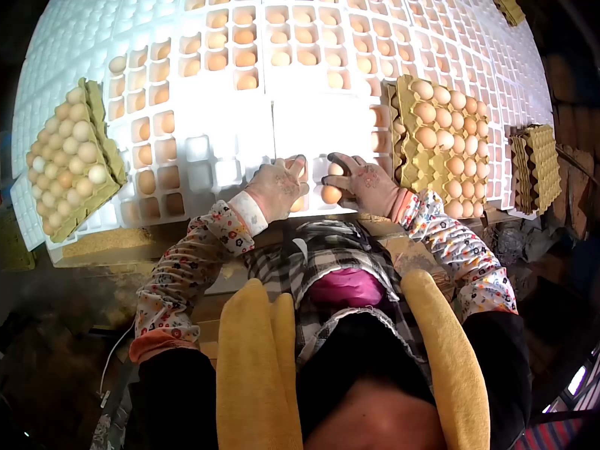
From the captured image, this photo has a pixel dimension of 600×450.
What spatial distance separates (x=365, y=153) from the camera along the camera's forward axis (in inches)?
17.50

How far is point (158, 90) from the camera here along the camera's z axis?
13.77 inches

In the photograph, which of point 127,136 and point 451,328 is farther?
point 127,136

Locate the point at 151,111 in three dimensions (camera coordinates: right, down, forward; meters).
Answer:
(-0.294, -0.229, 0.347)

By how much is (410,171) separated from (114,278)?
1691mm

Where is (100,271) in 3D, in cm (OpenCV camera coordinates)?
(-132.2, 30.2, 108.2)

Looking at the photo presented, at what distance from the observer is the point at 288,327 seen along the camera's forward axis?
0.200 m

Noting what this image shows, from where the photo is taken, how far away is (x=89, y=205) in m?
0.324

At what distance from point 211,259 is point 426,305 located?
0.860 feet

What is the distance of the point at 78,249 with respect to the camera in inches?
20.40

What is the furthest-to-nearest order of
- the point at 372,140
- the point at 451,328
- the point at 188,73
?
the point at 372,140 → the point at 188,73 → the point at 451,328

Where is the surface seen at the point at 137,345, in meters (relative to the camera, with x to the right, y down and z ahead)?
(-0.173, 0.129, 0.175)

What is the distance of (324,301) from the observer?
0.259 metres

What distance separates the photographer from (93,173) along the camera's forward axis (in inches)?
11.18

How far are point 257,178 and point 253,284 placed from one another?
17.5cm

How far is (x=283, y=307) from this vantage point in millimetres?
227

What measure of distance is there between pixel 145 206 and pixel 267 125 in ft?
0.982

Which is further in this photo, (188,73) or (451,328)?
(188,73)

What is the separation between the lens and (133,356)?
0.579ft

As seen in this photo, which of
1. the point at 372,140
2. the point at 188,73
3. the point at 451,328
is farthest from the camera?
the point at 372,140

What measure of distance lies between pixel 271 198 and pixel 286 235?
15.2 centimetres

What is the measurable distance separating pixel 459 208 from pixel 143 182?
26.78 inches
